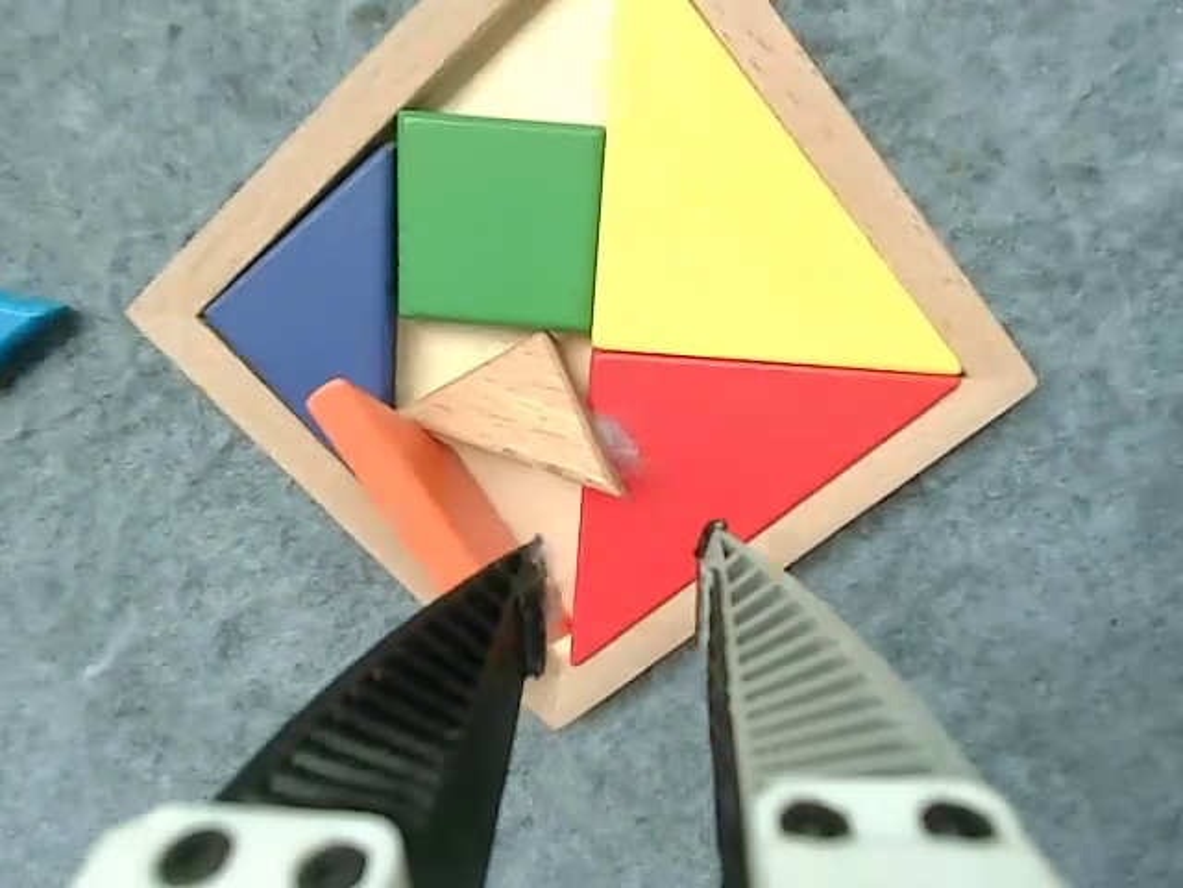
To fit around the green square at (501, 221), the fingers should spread 3.5 centimetres.
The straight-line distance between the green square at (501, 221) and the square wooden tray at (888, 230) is 6.8 centimetres.
